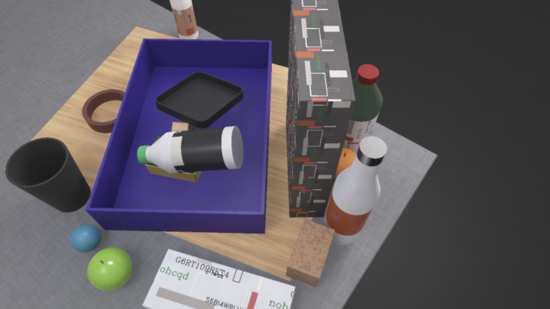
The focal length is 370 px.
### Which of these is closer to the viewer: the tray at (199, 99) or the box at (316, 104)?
The box

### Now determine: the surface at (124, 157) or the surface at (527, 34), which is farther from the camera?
The surface at (527, 34)

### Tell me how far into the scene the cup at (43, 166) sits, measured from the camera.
59.4 centimeters

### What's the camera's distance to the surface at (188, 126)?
61.5 centimeters

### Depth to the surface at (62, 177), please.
53.8 centimeters

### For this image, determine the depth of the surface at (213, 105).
64.7 centimeters

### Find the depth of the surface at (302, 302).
53.8 centimeters

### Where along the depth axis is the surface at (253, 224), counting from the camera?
56.2 centimeters

